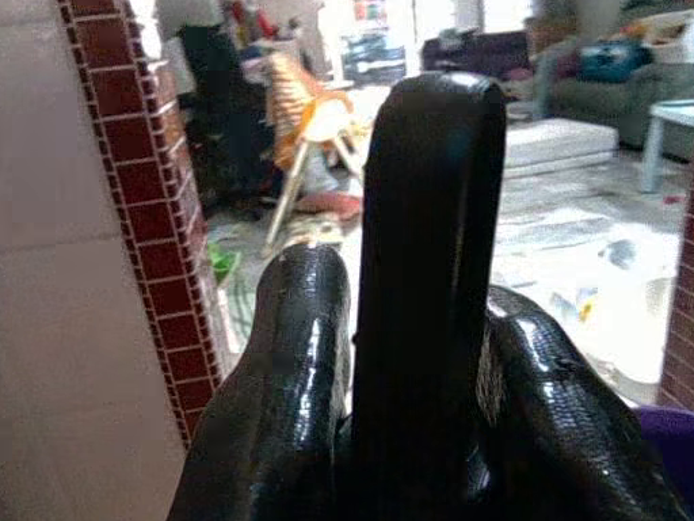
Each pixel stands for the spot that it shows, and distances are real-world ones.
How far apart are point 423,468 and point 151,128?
607 millimetres

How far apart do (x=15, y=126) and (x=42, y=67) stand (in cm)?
7.0

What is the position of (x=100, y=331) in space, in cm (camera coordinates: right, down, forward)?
(-30.2, 8.8, 69.1)

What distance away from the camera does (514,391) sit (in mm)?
68

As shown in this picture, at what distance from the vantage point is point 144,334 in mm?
702

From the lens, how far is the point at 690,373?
104.5 centimetres

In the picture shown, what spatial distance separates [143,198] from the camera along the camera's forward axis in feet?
2.072

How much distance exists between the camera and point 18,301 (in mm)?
659

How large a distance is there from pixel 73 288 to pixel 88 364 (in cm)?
11.0

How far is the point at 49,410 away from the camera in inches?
28.86

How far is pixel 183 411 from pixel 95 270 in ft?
0.765

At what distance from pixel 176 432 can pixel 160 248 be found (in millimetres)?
281

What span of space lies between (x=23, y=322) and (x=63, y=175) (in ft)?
0.633

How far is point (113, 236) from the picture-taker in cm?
64.3

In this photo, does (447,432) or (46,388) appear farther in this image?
(46,388)

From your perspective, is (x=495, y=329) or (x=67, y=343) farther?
(x=67, y=343)

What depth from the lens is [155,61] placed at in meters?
0.624

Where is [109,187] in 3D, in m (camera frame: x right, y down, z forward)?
(-0.262, -0.080, 0.622)

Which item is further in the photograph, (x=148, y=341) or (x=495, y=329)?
(x=148, y=341)

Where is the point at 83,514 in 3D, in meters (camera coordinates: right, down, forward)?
(-0.388, 0.375, 0.824)

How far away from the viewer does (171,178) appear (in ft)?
2.083
